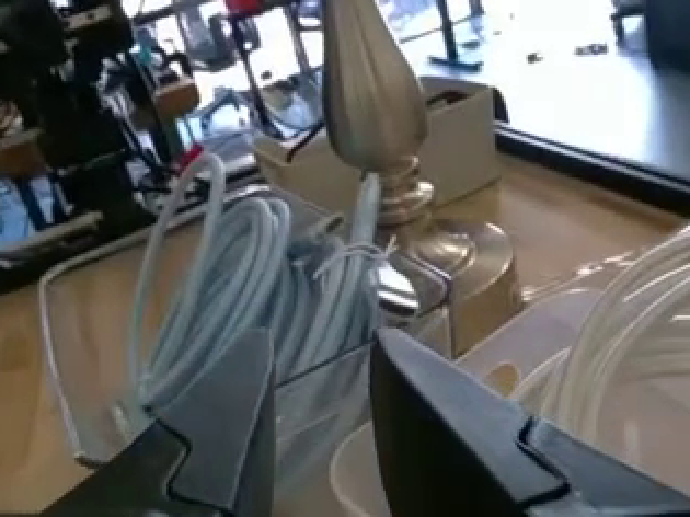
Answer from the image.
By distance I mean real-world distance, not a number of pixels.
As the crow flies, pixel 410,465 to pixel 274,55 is 4.644 meters.
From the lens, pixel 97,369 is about 0.508 meters away.
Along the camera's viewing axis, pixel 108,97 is 0.722 meters out.
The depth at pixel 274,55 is 4.515 meters.
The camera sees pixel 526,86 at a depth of 4.089 meters.
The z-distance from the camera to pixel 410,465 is 0.087 meters.
